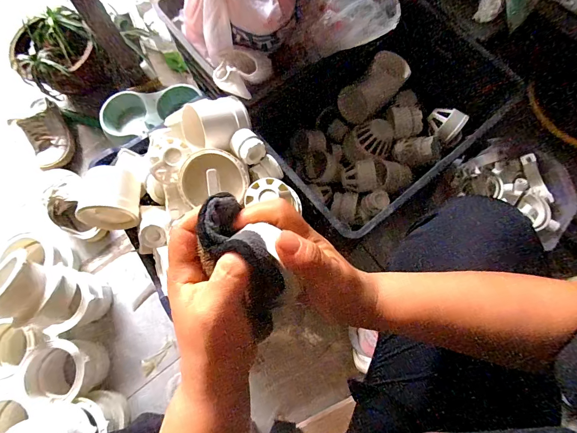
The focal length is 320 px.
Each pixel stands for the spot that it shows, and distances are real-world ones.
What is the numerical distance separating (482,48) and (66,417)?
44.20 inches

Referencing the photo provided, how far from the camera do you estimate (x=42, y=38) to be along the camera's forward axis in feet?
2.862

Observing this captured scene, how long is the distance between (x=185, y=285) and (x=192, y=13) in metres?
0.622

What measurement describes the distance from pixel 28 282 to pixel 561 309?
2.707 feet

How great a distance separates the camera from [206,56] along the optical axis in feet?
2.143

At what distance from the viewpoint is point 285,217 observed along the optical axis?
0.228 meters

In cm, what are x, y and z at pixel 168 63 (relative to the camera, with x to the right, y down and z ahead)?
(-37.0, -47.0, 98.3)

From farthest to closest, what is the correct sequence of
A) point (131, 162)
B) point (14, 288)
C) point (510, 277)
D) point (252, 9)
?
point (131, 162)
point (14, 288)
point (252, 9)
point (510, 277)

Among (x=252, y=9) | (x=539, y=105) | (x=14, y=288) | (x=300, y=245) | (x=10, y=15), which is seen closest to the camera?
(x=300, y=245)

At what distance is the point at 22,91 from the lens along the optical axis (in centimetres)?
100.4

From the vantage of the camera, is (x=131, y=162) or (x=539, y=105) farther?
(x=539, y=105)

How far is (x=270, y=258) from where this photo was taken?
0.207 meters

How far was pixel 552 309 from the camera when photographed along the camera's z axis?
0.250 meters

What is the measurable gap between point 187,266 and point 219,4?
523 mm

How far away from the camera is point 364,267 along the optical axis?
1.969 feet

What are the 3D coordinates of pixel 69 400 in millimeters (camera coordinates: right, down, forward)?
(-459, 387, 670)

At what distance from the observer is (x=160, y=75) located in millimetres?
919

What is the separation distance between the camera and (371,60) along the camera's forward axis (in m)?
0.764

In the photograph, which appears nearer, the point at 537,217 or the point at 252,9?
the point at 252,9

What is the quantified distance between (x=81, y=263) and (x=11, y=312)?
0.857 ft

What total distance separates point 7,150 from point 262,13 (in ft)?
3.010

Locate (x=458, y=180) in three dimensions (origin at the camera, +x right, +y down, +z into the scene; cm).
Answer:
(36.1, -7.6, 67.7)

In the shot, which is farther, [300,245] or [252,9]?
[252,9]
